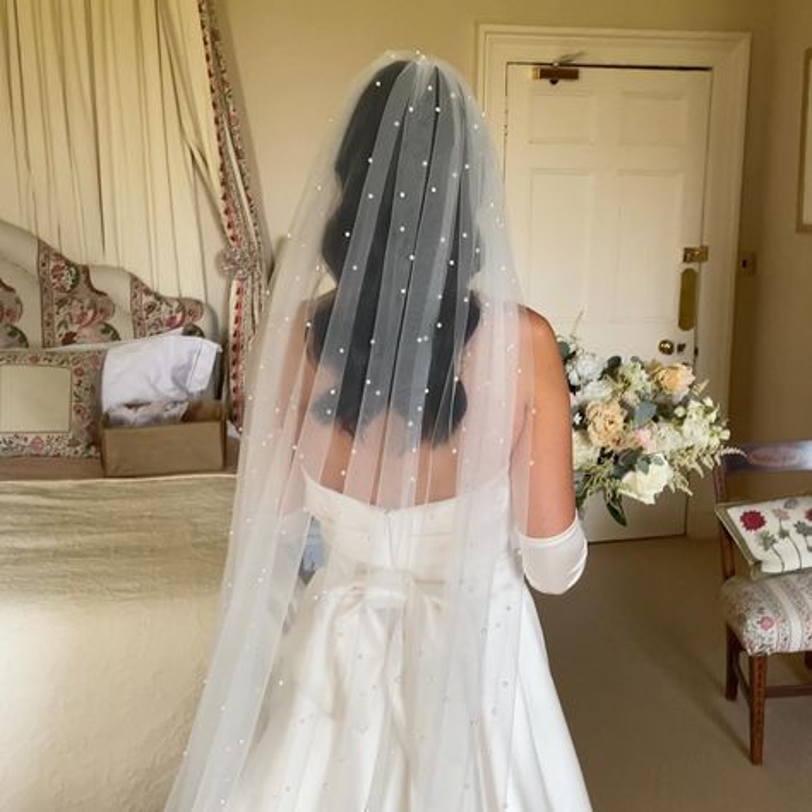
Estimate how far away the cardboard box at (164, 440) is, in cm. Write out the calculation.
Edge pixels: (100, 444), (226, 434)
Physical span ≈ 36.6 cm
Apparent span = √((226 - 100)² + (444 - 434)²) = 126 px
Focal length ≈ 940 px
Distance = focal length · physical span / apparent span = 940 · 36.6 / 126 = 273.0 cm
